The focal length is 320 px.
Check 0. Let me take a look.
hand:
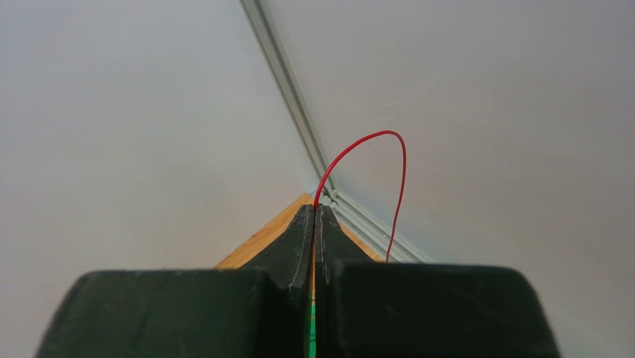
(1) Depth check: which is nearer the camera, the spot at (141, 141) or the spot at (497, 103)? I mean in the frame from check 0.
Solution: The spot at (497, 103).
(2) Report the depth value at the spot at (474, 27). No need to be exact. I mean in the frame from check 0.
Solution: Approximately 24 cm.
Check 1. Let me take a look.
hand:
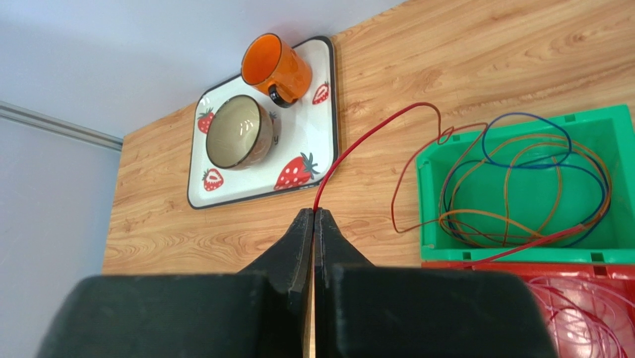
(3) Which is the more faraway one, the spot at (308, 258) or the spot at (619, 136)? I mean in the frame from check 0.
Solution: The spot at (619, 136).
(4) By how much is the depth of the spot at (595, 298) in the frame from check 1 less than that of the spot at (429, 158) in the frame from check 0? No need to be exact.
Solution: 11 cm.
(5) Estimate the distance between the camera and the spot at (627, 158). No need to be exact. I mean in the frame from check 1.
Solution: Approximately 24 cm.
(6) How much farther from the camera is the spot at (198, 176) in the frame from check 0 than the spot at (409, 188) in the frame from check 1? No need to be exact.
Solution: 16 cm.
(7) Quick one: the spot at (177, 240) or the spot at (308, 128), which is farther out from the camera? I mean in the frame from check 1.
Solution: The spot at (177, 240).
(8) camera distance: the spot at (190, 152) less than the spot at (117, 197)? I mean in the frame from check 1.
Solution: Yes.
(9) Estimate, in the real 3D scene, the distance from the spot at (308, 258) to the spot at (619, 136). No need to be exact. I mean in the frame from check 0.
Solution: Approximately 24 cm.
